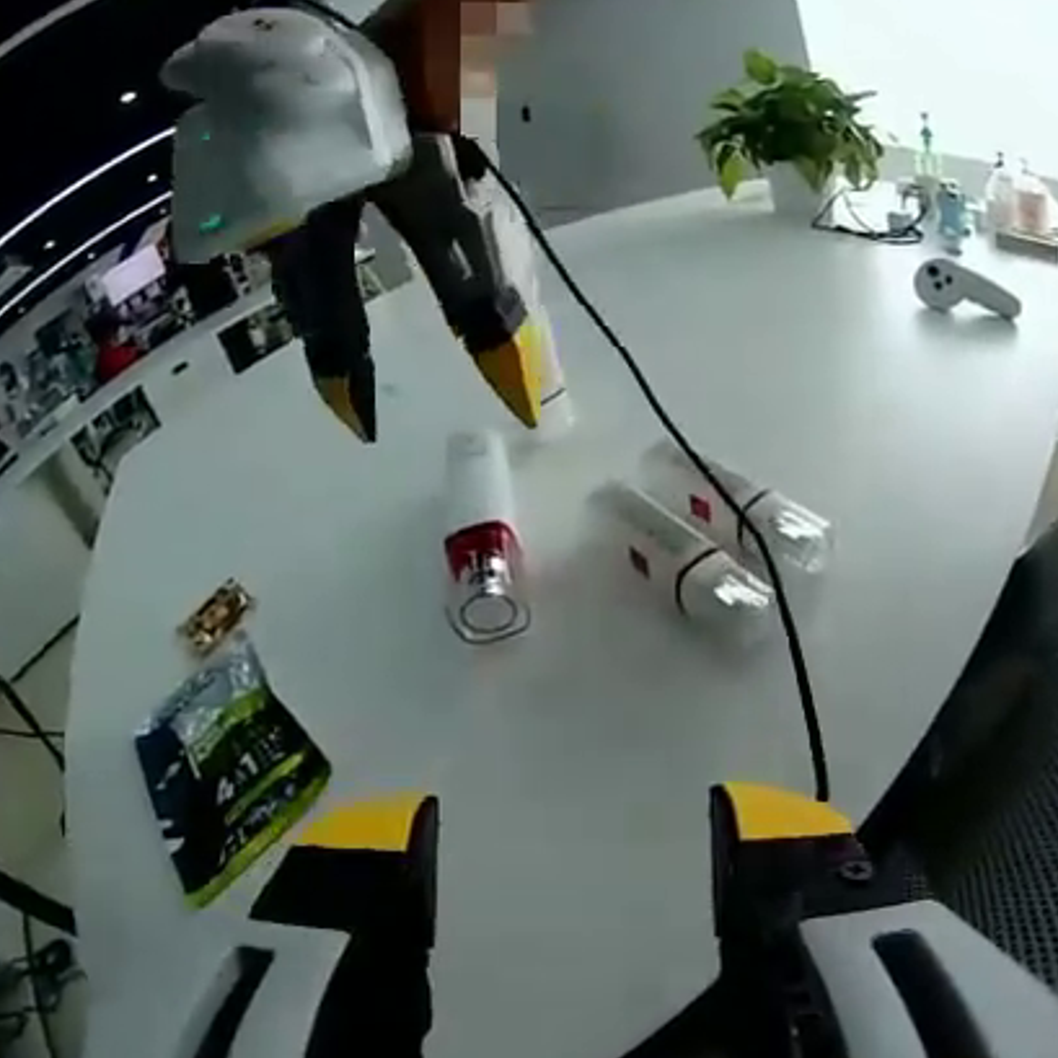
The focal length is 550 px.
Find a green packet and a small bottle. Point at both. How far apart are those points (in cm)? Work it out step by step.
Green packet: at (234, 769), depth: about 23.9 cm
Small bottle: at (710, 588), depth: about 24.0 cm
Difference in the image plane: about 26.5 cm
Depth difference = 24.0 - 23.9 = 0.1 cm
Straight-line distance = sqrt(difference in the image plane^2 + depth difference^2) = sqrt(26.5^2 + 0.1^2) = 26.5 cm
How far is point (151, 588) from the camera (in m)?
0.400
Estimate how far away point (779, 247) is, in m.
0.731
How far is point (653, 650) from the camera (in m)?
0.247
